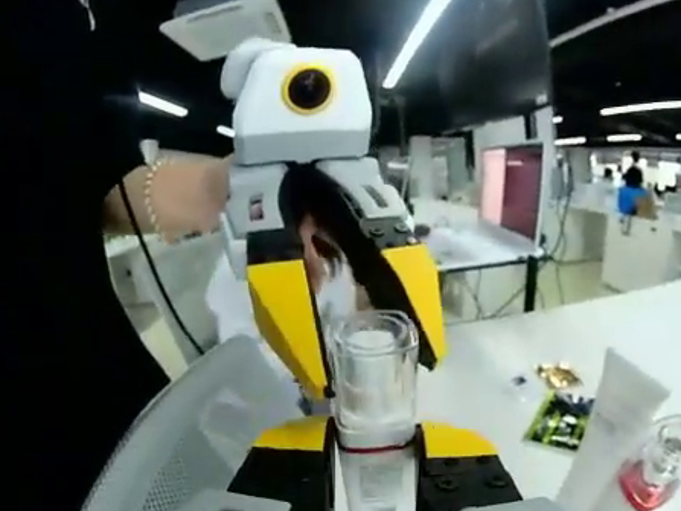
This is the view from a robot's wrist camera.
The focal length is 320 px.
Question: Report the depth value at the surface at x=556, y=429. In cm, please. Roughly is fine. Spell it out.
Answer: Twenty-eight centimetres

Question: For the surface at x=579, y=46 and the surface at x=450, y=441, which is farther from the camera?
Answer: The surface at x=579, y=46

Question: Compute the depth of the surface at x=561, y=70 in camera coordinates. In cm, please. Roughly is fine. Spell it out.
Answer: Three hundred twenty-two centimetres

